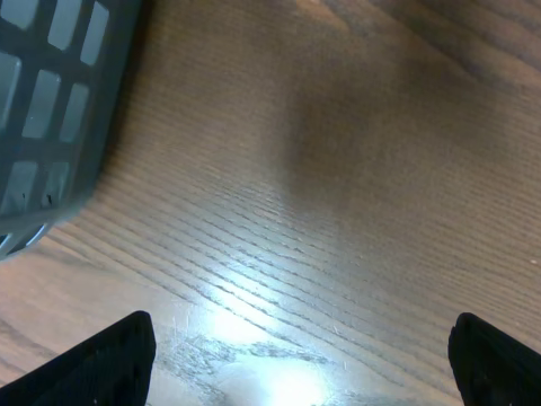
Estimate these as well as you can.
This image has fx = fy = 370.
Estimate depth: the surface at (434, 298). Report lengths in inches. 8.1 in
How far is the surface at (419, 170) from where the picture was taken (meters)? 0.202 m
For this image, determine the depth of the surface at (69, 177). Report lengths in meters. 0.184 m
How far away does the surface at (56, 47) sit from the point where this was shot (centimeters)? 14.6 cm
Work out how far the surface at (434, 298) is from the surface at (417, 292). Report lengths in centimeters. 1.0 cm
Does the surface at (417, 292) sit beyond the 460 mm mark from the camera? no
